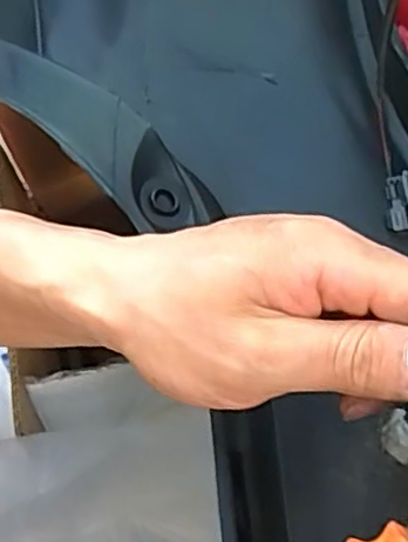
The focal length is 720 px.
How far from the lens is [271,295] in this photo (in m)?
0.238

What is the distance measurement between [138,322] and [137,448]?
166 millimetres

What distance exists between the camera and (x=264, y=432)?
38.8 cm

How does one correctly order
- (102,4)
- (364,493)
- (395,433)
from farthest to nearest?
1. (102,4)
2. (364,493)
3. (395,433)

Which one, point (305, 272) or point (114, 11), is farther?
point (114, 11)

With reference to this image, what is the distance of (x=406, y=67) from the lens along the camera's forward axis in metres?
0.396

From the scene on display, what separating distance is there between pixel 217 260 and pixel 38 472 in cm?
19.6

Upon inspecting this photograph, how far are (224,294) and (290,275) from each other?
0.023 metres

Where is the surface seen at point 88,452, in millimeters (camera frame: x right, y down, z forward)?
(-60, 94, 387)

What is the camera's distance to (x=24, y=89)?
342 millimetres

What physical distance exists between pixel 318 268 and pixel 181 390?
0.063m

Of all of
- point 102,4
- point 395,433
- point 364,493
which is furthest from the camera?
point 102,4

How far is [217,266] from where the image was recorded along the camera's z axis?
0.780ft

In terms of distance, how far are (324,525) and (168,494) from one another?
94 mm

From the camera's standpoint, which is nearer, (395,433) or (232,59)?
(395,433)

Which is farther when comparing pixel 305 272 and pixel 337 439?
pixel 337 439

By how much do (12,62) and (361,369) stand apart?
8.94 inches

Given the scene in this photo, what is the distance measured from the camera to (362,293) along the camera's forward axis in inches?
9.22

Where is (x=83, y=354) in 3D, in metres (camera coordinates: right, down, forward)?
(-0.067, 0.046, 0.411)

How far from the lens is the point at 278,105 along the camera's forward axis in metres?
0.433

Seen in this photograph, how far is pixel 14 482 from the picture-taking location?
37.5 centimetres

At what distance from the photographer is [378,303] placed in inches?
9.23

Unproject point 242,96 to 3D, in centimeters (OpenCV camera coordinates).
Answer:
(2.3, -10.6, 42.8)
